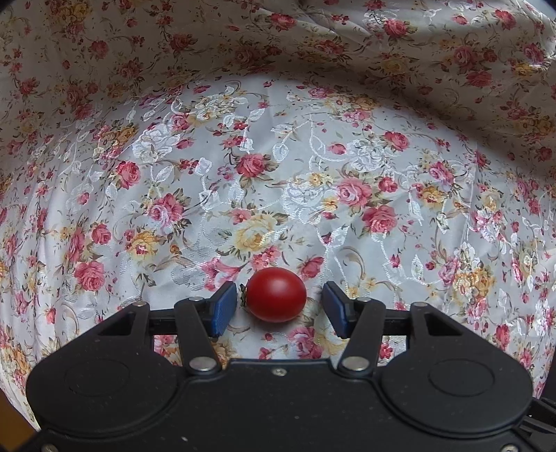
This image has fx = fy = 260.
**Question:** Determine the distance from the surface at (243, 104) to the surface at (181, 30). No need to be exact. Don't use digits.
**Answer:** Thirteen centimetres.

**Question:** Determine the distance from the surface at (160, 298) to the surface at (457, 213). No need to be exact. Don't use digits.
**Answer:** Twenty-four centimetres.

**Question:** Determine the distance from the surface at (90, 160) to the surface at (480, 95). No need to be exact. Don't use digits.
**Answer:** Forty-one centimetres.

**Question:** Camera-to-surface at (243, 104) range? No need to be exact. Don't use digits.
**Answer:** Twenty-two centimetres.

